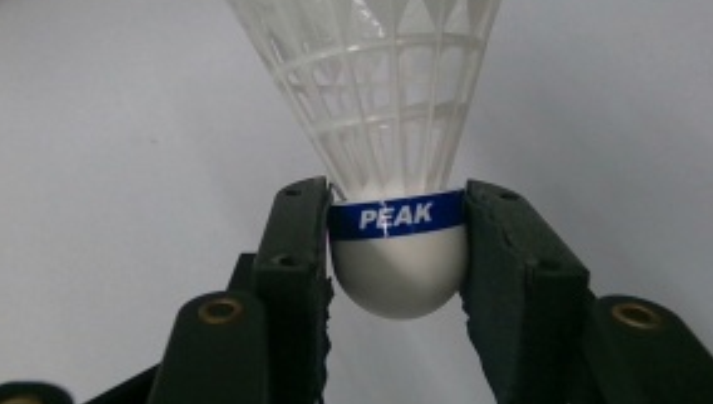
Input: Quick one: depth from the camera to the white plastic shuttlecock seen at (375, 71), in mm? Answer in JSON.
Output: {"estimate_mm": 84}
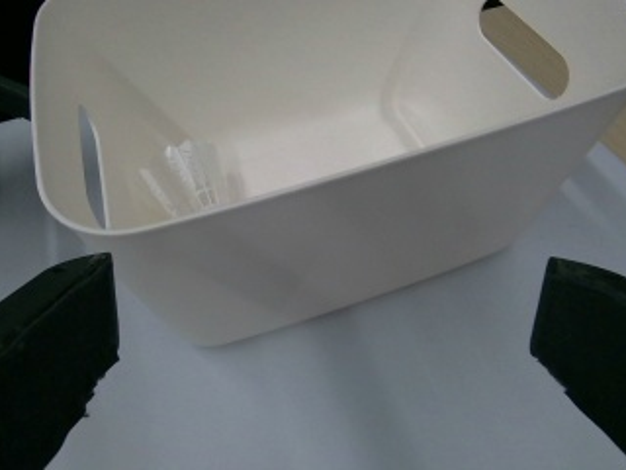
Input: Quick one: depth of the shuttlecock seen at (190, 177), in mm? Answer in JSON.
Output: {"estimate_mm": 306}
